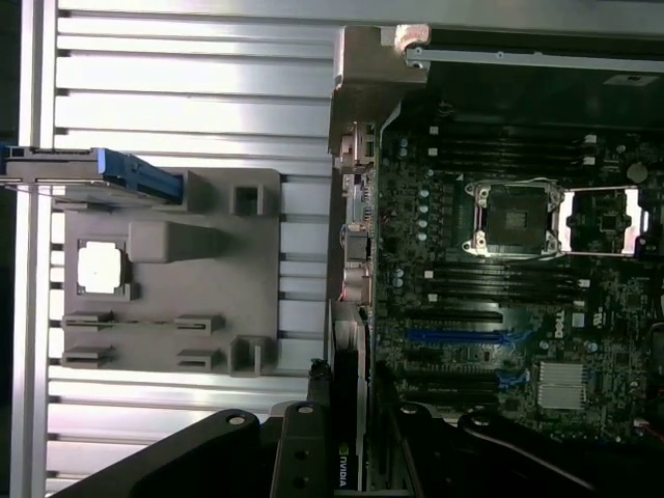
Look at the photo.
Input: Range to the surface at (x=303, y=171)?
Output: 41.5cm
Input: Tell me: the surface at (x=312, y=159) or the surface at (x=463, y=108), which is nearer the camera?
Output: The surface at (x=463, y=108)
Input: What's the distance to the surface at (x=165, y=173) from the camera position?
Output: 34.0cm
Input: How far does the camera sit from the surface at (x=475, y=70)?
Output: 25.8cm
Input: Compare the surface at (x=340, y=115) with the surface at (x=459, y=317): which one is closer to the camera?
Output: The surface at (x=340, y=115)
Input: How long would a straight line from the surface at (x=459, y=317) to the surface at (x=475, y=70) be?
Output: 22.7cm
